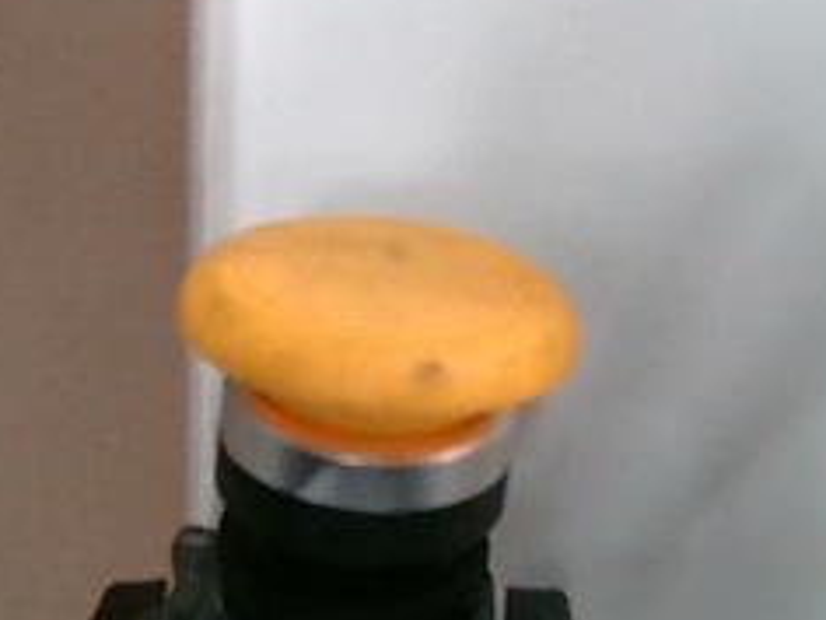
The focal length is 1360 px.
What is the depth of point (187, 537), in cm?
14.8
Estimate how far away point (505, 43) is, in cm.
15.7
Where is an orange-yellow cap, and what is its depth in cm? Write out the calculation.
Pixel: (390, 331)
Endpoints: (179, 294), (564, 371)
Size in the image = √((564 - 179)² + (371 - 294)²) = 393 px
True size ≈ 3.8 cm
Distance = focal length × true size / size in the image = 1360 × 3.8 / 393 = 13.2 cm
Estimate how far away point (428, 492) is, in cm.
13.0
